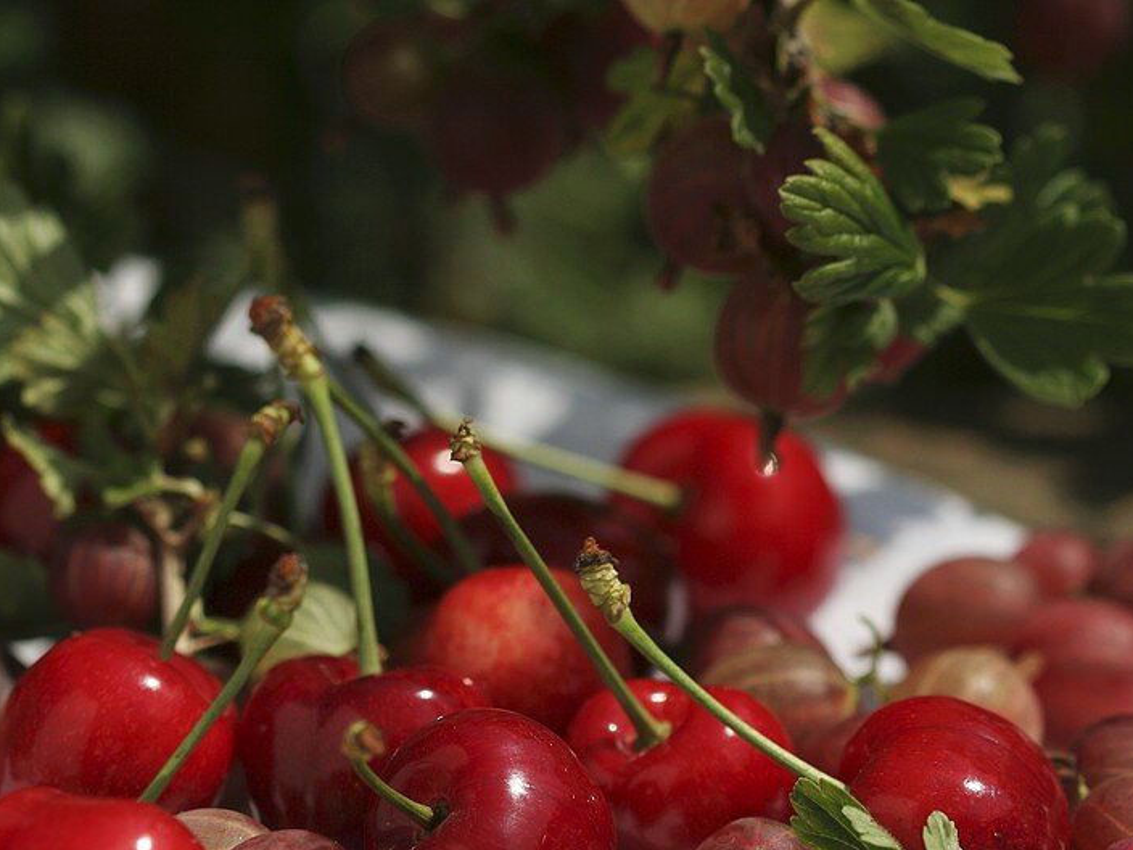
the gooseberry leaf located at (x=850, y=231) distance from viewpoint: 0.283 m
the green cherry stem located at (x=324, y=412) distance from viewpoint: 0.284 m
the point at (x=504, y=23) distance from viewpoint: 0.327 m
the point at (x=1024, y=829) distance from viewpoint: 0.270 m
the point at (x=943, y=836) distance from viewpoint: 0.260 m
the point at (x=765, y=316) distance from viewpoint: 0.294 m
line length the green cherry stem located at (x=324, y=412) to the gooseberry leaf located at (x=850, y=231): 0.052 m
